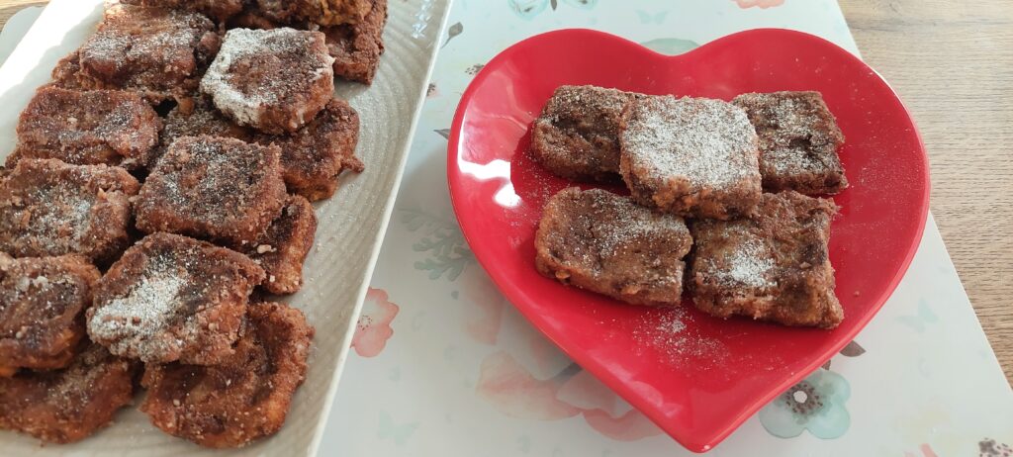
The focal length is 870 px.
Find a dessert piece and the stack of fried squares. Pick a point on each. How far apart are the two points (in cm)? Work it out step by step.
Dessert piece: at (173, 300), depth ≈ 33.6 cm
Stack of fried squares: at (694, 202), depth ≈ 37.2 cm
Gap in the image plane ≈ 21.2 cm
Depth gap = 37.2 - 33.6 = 3.6 cm
Distance = √(gap in the image plane² + depth gap²) = √(21.2² + 3.6²) = 21.5 cm
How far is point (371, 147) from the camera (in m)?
0.41
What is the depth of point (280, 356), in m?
0.34
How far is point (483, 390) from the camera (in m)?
0.37
